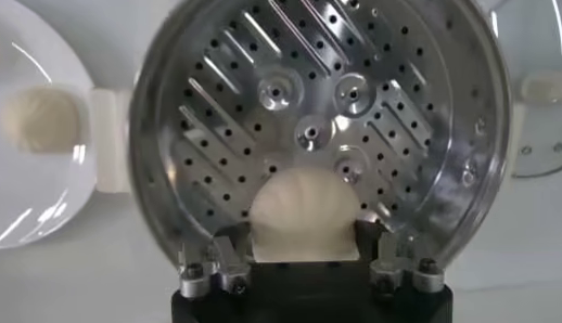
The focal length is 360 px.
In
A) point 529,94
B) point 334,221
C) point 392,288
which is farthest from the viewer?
point 529,94

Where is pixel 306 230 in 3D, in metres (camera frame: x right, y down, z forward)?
(0.017, 0.045, 0.235)

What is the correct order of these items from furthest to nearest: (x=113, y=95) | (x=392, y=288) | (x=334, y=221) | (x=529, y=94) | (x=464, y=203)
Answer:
(x=529, y=94) → (x=464, y=203) → (x=113, y=95) → (x=334, y=221) → (x=392, y=288)

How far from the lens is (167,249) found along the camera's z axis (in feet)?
0.89

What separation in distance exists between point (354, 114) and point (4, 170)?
43.7 centimetres

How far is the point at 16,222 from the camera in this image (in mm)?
466

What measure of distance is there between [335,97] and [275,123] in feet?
0.20

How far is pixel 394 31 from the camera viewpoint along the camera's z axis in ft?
1.06

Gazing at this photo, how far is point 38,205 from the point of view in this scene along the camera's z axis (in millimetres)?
464

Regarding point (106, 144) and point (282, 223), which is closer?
point (282, 223)

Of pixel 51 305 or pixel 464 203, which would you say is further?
pixel 51 305

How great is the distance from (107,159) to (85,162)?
0.20 meters

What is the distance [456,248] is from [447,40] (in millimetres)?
183

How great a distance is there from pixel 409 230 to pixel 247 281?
0.25m

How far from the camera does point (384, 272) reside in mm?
153

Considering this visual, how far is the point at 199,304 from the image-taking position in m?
0.15

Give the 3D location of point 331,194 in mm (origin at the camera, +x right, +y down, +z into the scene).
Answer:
(33, 22, 236)

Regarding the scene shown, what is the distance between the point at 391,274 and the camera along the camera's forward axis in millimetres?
151

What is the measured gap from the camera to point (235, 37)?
30.5 centimetres

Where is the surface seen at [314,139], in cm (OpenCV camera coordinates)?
(3.2, -2.1, 33.9)

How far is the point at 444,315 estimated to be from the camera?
140 millimetres

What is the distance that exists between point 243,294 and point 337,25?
9.80 inches

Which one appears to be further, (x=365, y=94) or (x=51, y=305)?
(x=51, y=305)
